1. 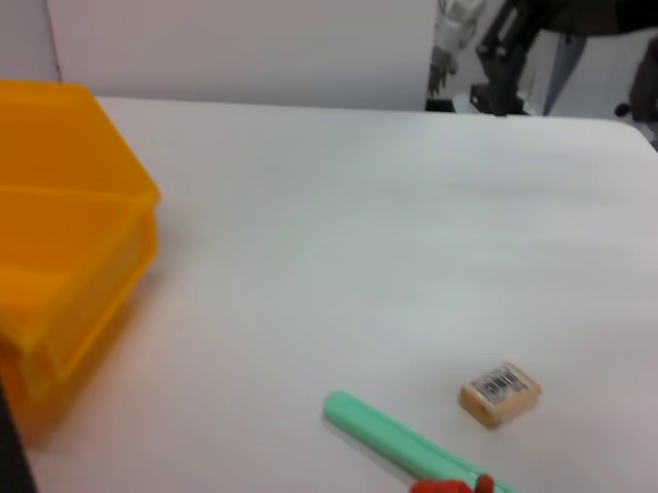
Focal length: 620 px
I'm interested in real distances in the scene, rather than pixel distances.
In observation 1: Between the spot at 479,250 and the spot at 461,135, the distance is 0.21 m.
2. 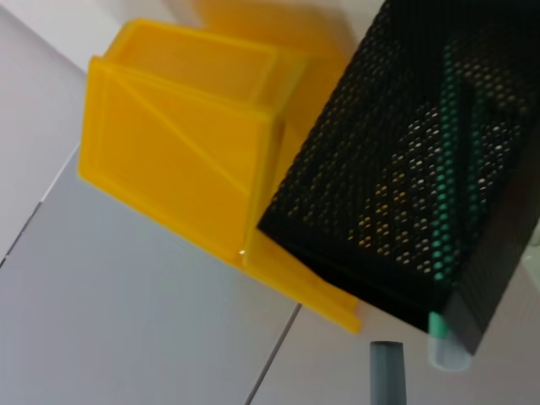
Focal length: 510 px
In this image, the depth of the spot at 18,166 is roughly 0.64 m.
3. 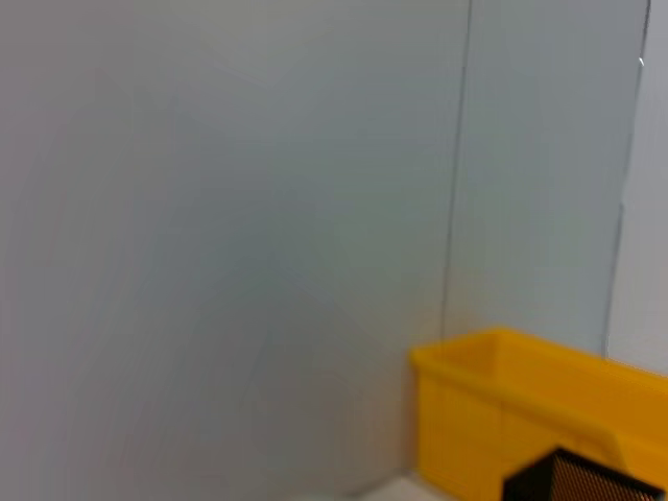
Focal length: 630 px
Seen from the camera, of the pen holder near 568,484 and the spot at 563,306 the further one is the spot at 563,306.
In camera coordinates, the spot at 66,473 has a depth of 0.36 m.
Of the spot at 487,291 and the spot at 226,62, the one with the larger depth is the spot at 487,291.
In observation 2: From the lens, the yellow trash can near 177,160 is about 0.36 m away.
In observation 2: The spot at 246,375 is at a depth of 0.42 m.
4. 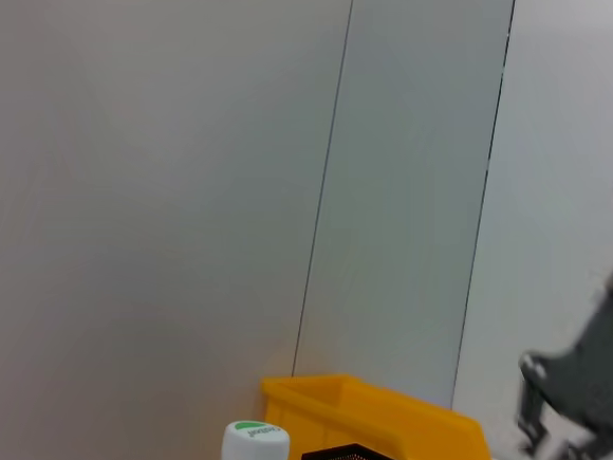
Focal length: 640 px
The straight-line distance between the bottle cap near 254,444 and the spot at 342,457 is 0.26 m.
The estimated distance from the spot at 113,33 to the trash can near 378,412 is 0.48 m.
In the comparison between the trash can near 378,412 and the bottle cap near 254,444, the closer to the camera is the bottle cap.
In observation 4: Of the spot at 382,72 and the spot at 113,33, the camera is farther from the spot at 382,72.
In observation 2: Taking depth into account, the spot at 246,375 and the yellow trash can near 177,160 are 0.19 m apart.
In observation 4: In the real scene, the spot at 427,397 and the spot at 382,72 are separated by 0.49 m, point to point.
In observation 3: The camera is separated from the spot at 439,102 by 0.54 m.
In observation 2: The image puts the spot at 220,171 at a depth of 0.40 m.
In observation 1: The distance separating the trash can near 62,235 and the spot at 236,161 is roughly 0.21 m.
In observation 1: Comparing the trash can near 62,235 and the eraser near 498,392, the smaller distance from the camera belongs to the eraser.
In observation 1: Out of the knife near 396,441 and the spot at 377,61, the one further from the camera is the spot at 377,61.
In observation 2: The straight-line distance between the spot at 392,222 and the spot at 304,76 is 0.10 m.
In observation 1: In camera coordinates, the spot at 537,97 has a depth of 2.02 m.
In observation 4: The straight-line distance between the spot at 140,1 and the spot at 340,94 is 0.28 m.
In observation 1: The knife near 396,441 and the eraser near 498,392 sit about 0.06 m from each other.
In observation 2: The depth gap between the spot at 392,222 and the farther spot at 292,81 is 0.07 m.
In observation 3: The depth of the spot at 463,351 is 0.61 m.
